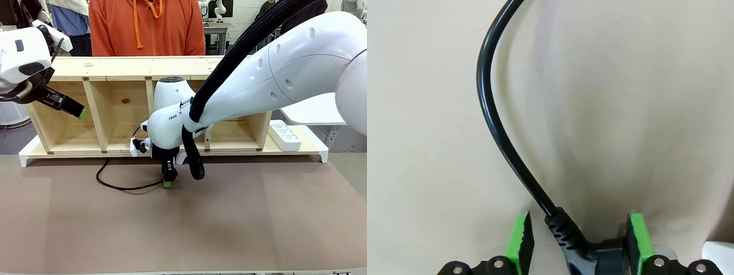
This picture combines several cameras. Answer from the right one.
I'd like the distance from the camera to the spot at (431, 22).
6 inches
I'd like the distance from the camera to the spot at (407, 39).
6 inches
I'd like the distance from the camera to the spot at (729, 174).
6 inches
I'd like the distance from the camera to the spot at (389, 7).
6 inches
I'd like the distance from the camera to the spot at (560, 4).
5 inches
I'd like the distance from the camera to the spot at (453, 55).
6 inches
